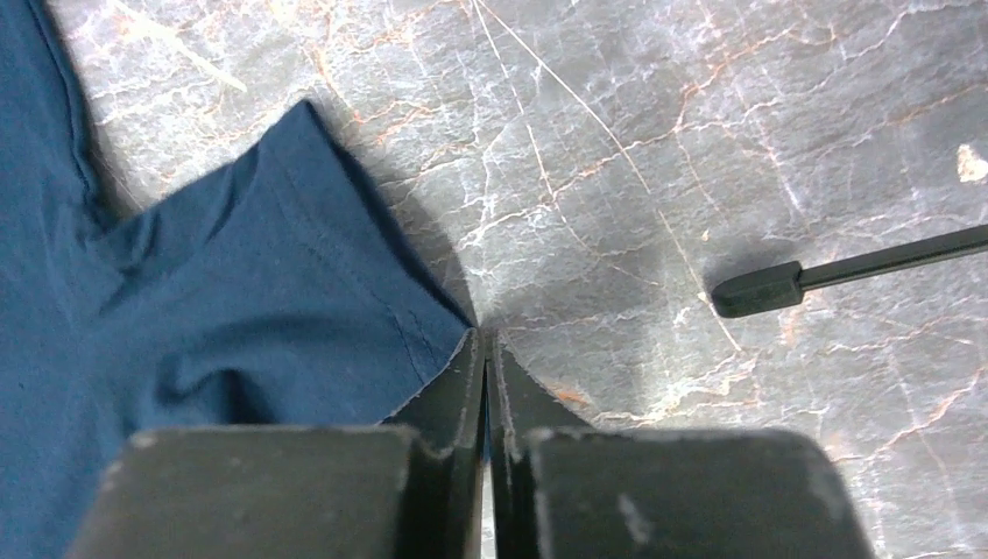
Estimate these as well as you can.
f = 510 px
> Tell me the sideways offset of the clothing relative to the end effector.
0.079 meters left to line up with the clothing.
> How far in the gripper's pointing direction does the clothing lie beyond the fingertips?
It's 0.014 meters.
